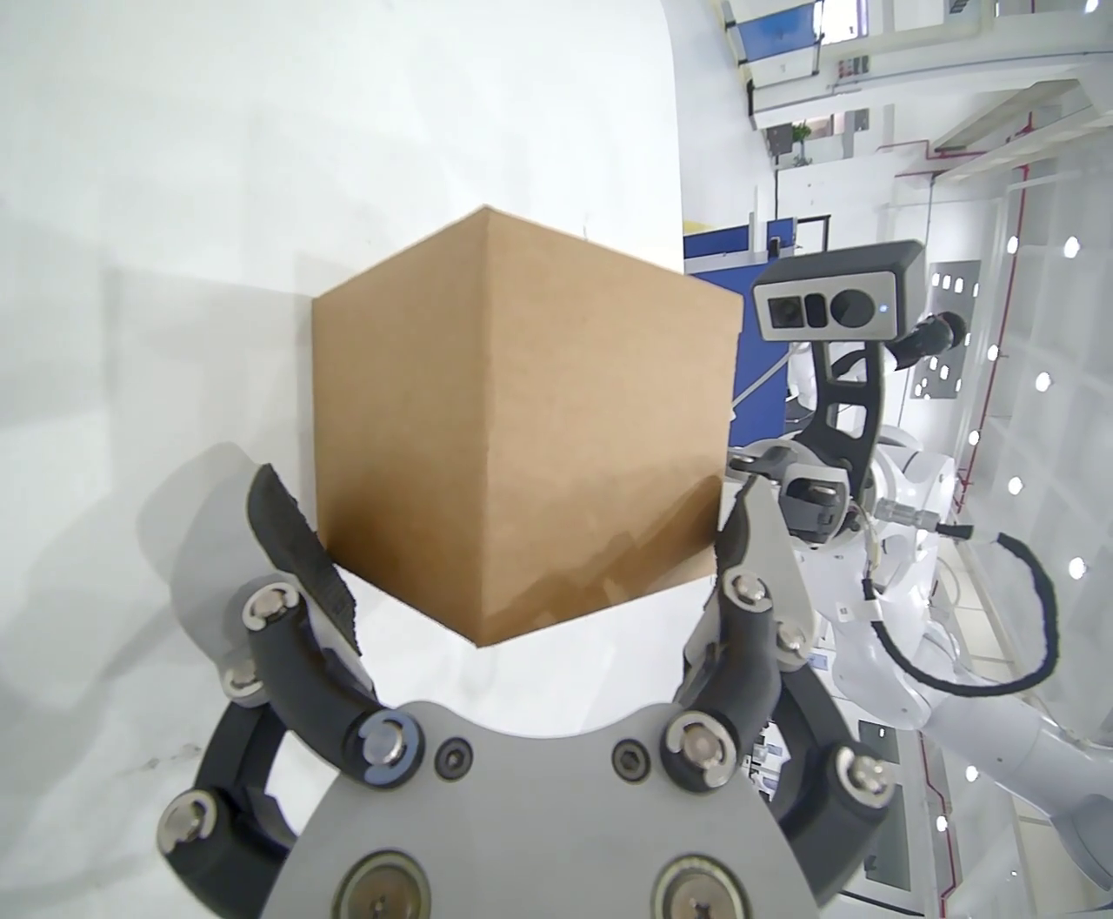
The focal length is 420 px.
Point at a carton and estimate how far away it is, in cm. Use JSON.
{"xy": [512, 420], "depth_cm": 8.4}
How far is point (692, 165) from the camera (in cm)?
332.8
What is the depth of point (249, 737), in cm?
7.2
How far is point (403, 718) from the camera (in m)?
0.060
